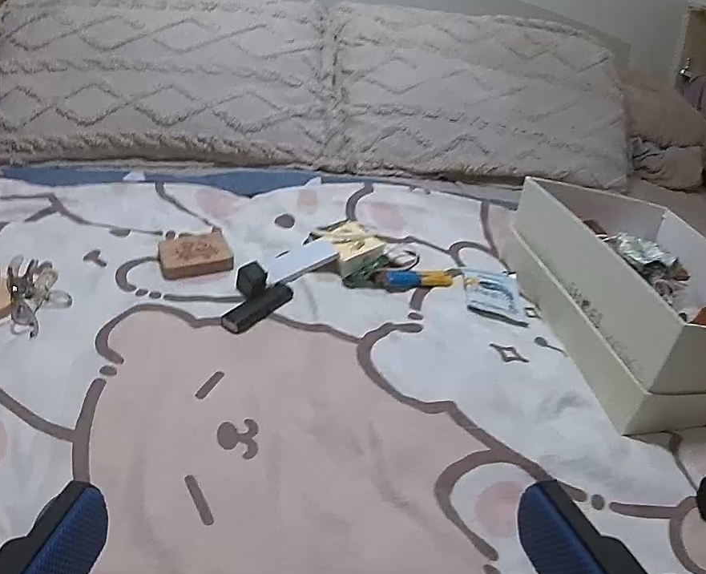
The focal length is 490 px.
the bear-print blanket seen at column 280, row 436 or the point at column 352, row 5 in front: the bear-print blanket seen at column 280, row 436
viewer distance to the pillows seen at column 298, row 90: 84 centimetres
depth reading for the point at column 482, row 269: 57 centimetres
which nearer the point at column 256, row 361 vs the point at column 483, row 90: the point at column 256, row 361
the point at column 149, row 25 z distance from camera: 74 centimetres
distance the pillows seen at column 298, row 90 to the point at column 284, row 335: 58 centimetres
